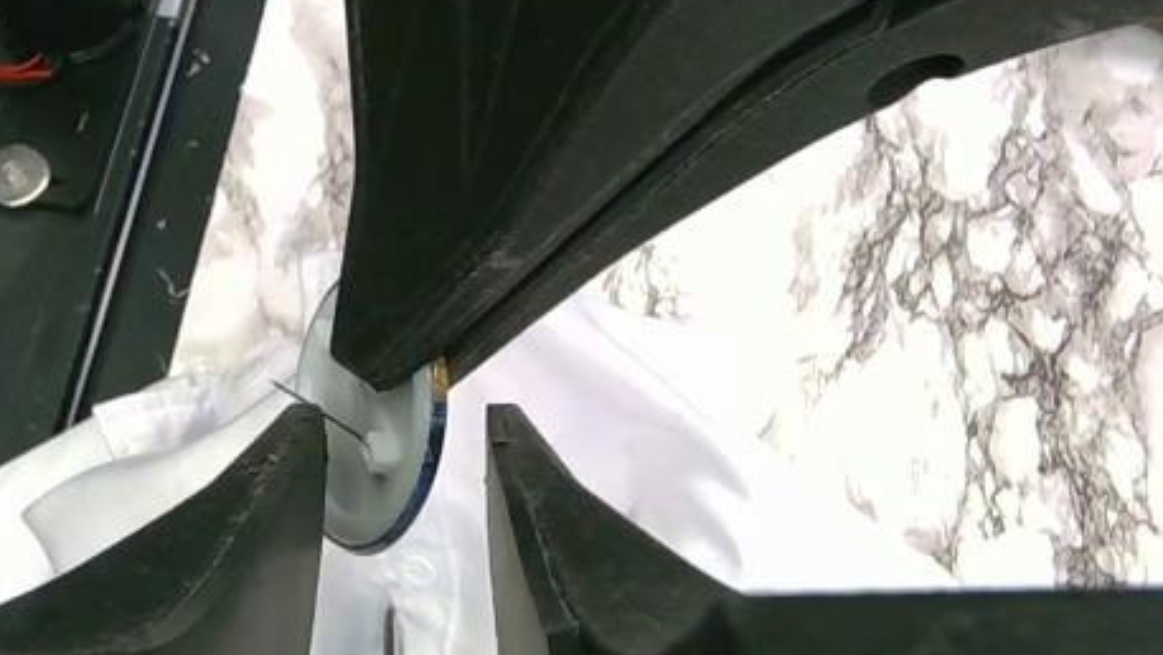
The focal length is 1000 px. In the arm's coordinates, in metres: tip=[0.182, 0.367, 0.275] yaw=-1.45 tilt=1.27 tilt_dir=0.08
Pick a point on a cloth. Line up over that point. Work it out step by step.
Cloth: at (631, 394)
Going straight down, the gripper lands at: (402, 429)
Offset right in the image ~ 0.076 m
Offset up in the image ~ 0.047 m
Image right, in the arm's axes = (cos(yaw), sin(yaw)) = (cos(-1.45), sin(-1.45)) = (0.121, -0.993)
Image up, in the arm's axes = (-sin(yaw), cos(yaw)) = (0.993, 0.121)
Move = offset right * image right + offset up * image up = 0.076 * (0.121, -0.993) + 0.047 * (0.993, 0.121) = (0.056, -0.070) m
Goal = tip + move = (0.182, 0.367) + (0.056, -0.070) = (0.238, 0.297) m
Length of the move = sqrt(0.056**2 + (-0.070)**2) = 0.090 m
Already lined up (within 0.02 m)? 0.090 >= 0.02, so no
